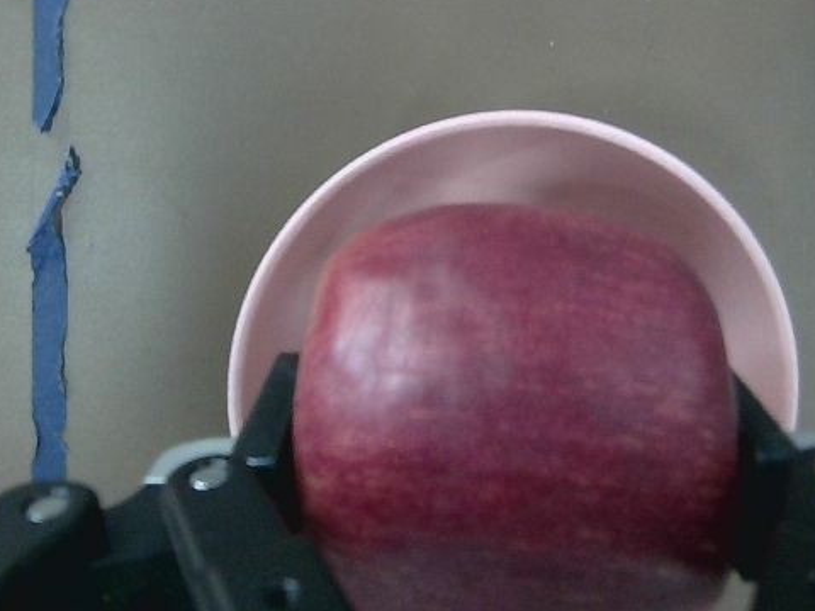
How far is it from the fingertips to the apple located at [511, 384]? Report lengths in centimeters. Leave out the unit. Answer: 4.5
